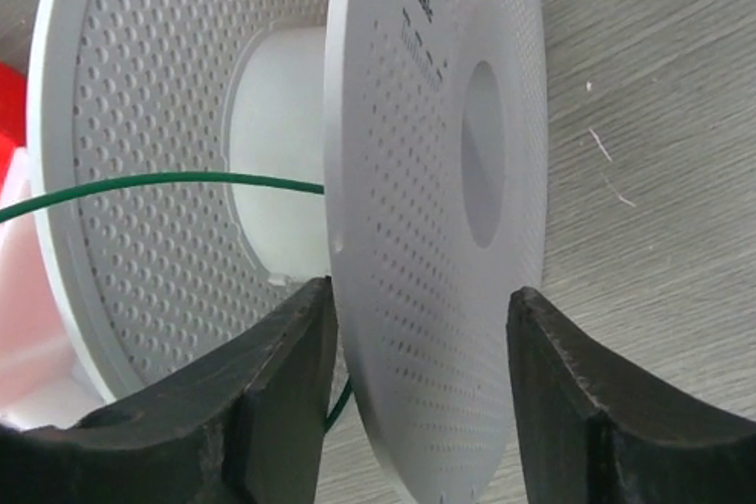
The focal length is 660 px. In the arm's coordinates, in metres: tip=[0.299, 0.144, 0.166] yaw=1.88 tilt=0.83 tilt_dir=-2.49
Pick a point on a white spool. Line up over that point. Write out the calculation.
White spool: at (434, 46)
Spot straight below the gripper: (419, 302)
Offset right in the picture ≈ 0.005 m
Offset up in the picture ≈ 0.056 m
Picture right, in the arm's axes = (cos(yaw), sin(yaw)) = (cos(1.88), sin(1.88)) = (-0.304, 0.953)
Picture up, in the arm's axes = (-sin(yaw), cos(yaw)) = (-0.953, -0.304)
Move = offset right × picture right + offset up × picture up = 0.005 × (-0.304, 0.953) + 0.056 × (-0.953, -0.304) = (-0.055, -0.012) m
Target = tip + move = (0.299, 0.144) + (-0.055, -0.012) = (0.244, 0.132) m
Length of the move = √((-0.055)² + (-0.012)²) = 0.056 m
Lined up already (within 0.02 m)? 0.056 ≥ 0.02, so no
